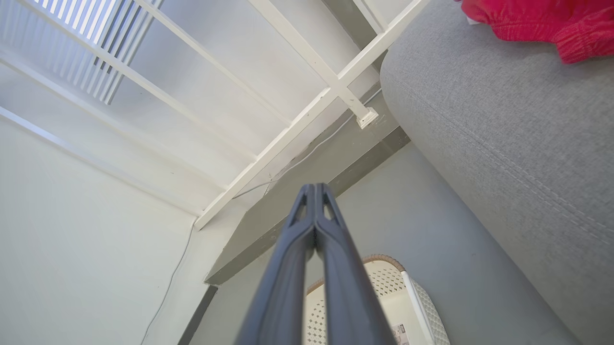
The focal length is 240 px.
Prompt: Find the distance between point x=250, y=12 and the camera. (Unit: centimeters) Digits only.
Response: 80.3

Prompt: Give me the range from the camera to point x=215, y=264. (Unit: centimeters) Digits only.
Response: 109.1

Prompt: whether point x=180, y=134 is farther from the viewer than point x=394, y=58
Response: yes

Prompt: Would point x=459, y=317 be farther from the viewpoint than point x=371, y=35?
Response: no

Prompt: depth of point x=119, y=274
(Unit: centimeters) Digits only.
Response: 87.5

